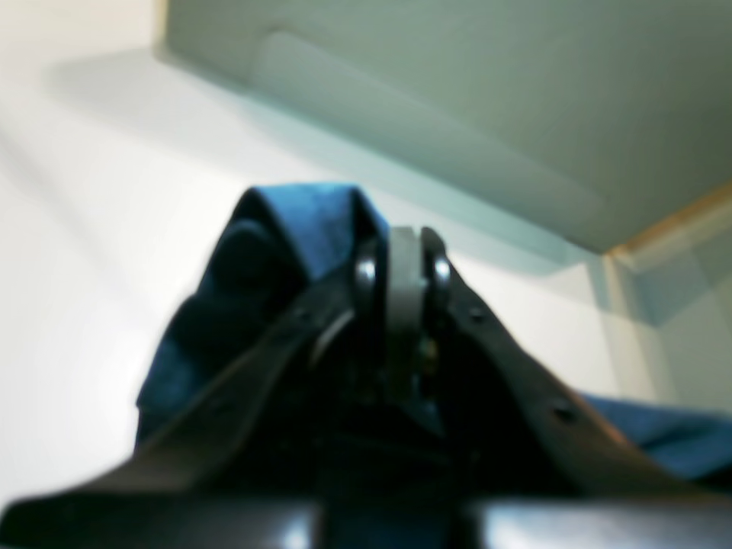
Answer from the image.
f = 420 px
Q1. Checking: how far is point (66, 285) from my camera right now (mm)? Roughly is fine. Digits only.
A1. 338

Q2. In three-dimensional space, how far apart are point (518, 327) and point (210, 159) (mm)? Roughly is fine. Digits only.
A2. 421

Q3. If I'm looking through this camera, how far away is point (126, 296) (mm)? Roughly is fine. Digits only.
A3. 352

Q4. what's the real distance point (458, 58) to point (66, 285)
(Unit: mm) Roughly is fine. Digits only.
A4. 449

Q5. What is the distance between point (588, 154) and point (682, 292), measured point to point (mm)? Roughly is fine. Digits only.
A5. 333

